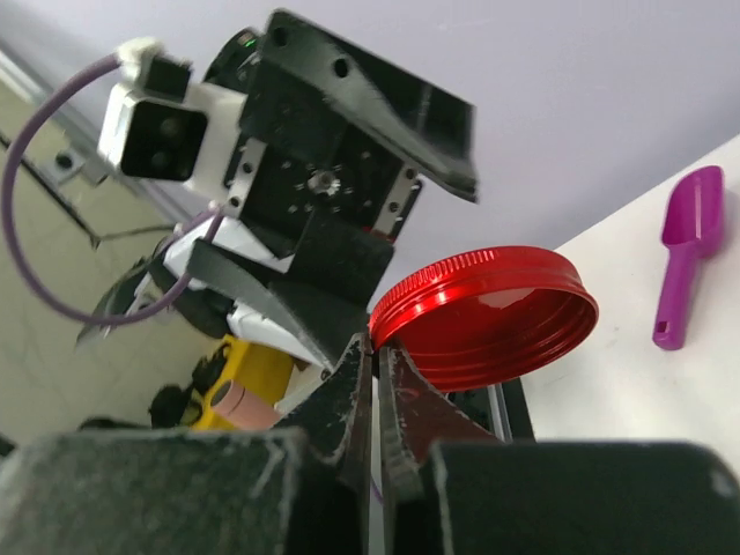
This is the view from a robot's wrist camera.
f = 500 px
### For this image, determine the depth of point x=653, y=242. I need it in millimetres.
roughly 606 mm

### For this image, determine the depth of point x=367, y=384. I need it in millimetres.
roughly 106 mm

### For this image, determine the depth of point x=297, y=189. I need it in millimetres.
roughly 268 mm

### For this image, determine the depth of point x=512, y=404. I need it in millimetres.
roughly 581 mm

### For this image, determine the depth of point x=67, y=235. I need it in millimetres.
roughly 2883 mm

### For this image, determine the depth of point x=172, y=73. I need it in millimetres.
roughly 245 mm

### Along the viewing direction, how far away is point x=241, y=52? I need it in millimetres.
roughly 309 mm

